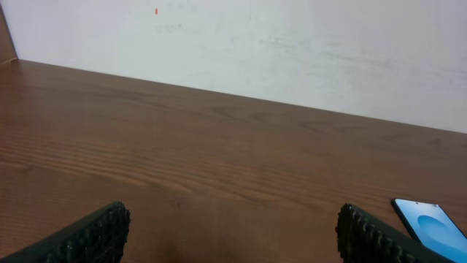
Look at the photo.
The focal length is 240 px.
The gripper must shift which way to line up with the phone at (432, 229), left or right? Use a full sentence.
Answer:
Measured against the claw, the phone at (432, 229) lies right.
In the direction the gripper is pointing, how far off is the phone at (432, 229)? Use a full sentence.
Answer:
Depth-wise, along the approach, the phone at (432, 229) lies in front of the fingers by 15.8 centimeters.
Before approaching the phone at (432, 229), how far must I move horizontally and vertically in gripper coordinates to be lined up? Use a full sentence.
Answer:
The sideways and vertical offset from the gripper's axis to the phone at (432, 229) is 26.7 centimeters to the right and 18.5 centimeters down.
